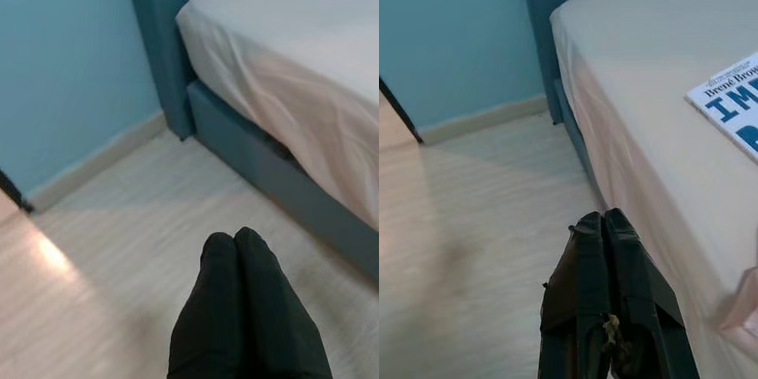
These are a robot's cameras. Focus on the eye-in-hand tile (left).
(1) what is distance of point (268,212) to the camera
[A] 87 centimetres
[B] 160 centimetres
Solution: [A]
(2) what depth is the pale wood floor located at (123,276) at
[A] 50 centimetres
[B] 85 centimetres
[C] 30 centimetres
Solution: [B]
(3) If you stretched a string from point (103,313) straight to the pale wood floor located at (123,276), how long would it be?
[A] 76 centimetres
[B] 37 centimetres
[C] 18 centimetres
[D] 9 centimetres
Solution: [D]
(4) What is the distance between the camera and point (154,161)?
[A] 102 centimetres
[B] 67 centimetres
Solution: [A]
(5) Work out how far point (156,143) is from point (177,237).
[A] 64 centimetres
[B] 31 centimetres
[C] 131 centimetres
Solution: [B]
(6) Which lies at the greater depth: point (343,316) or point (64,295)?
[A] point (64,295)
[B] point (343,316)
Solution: [A]
